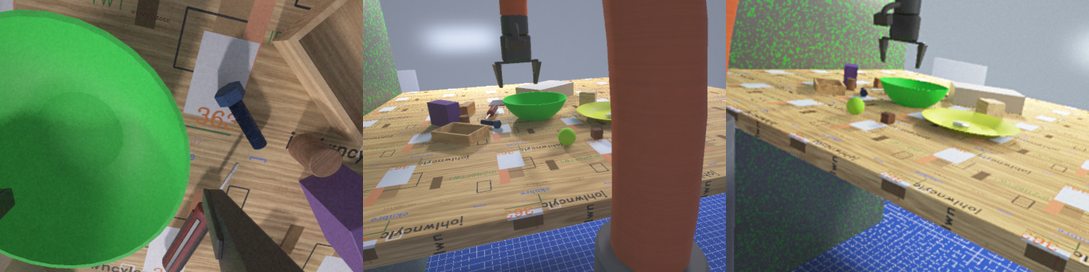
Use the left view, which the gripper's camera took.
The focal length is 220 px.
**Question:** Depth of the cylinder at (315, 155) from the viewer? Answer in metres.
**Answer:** 0.170 metres from the camera.

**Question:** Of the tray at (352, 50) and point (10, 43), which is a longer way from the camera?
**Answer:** The tray at (352, 50) is the farther one.

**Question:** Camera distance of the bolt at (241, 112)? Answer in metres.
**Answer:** The bolt at (241, 112) sits about 0.170 metres away.

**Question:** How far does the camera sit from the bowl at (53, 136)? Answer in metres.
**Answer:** The bowl at (53, 136) sits about 0.177 metres away.

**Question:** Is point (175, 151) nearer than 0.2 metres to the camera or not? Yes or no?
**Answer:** yes

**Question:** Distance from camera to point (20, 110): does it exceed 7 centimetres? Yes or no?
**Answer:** yes

